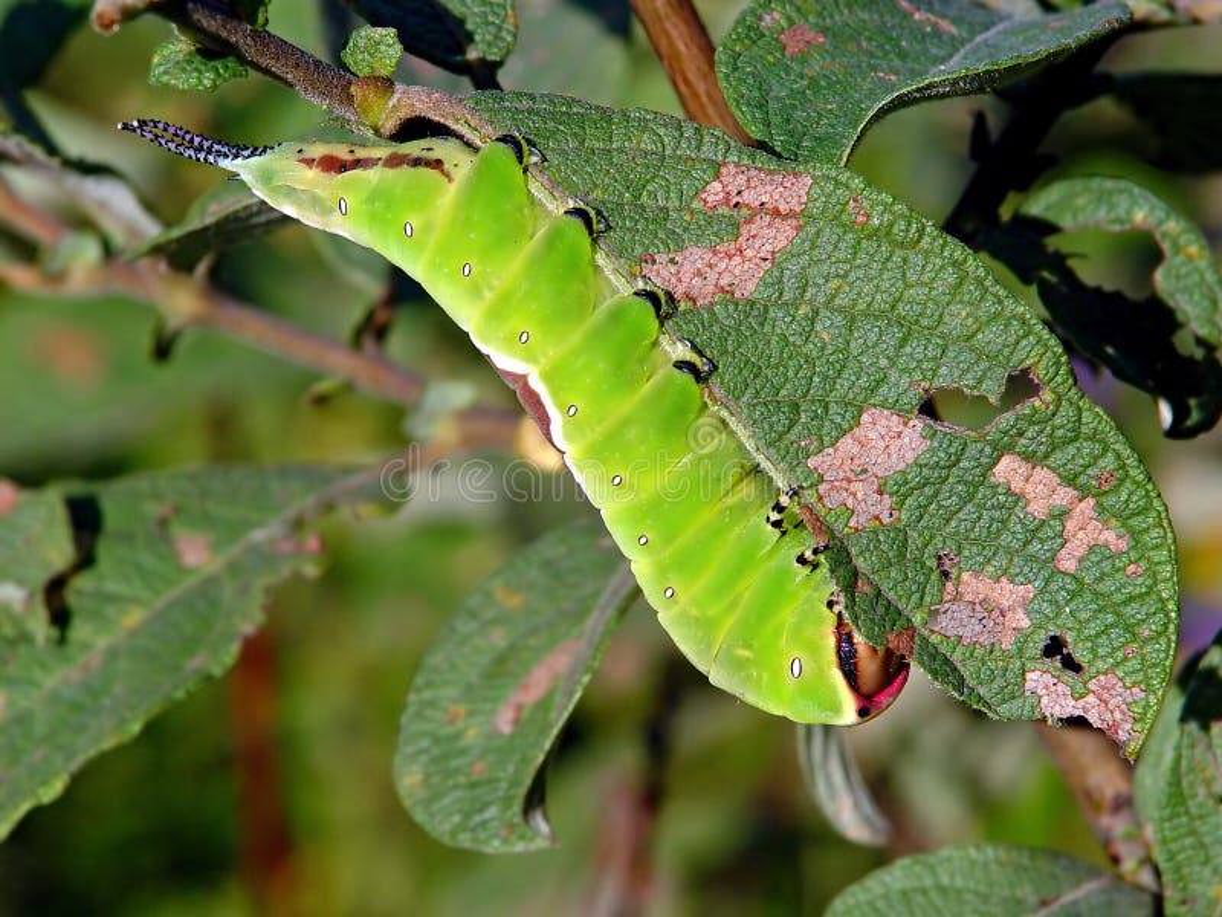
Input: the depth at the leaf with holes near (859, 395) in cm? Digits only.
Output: 13.6
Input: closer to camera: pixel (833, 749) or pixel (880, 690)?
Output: pixel (880, 690)
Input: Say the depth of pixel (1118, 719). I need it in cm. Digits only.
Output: 13.3
